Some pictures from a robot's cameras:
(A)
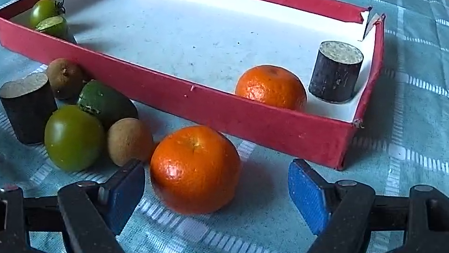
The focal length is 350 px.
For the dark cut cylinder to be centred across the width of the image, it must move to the right.
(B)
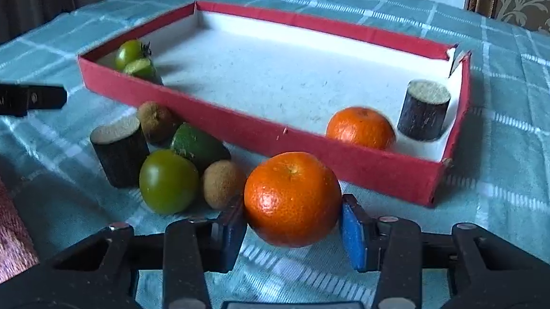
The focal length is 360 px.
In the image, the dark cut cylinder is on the right.
